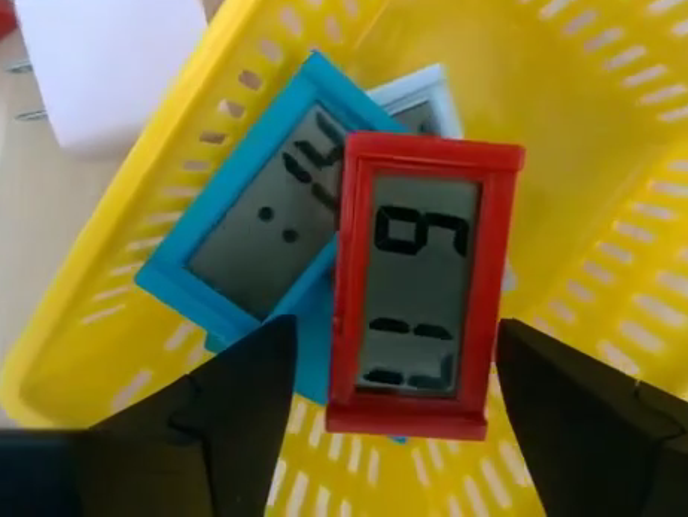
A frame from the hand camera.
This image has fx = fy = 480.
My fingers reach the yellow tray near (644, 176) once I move 72 mm right, 30 mm up and 38 mm forward.
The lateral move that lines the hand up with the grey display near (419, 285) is 4 mm right.
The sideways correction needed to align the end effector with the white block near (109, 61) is 65 mm left.
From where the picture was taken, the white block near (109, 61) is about 110 mm away.
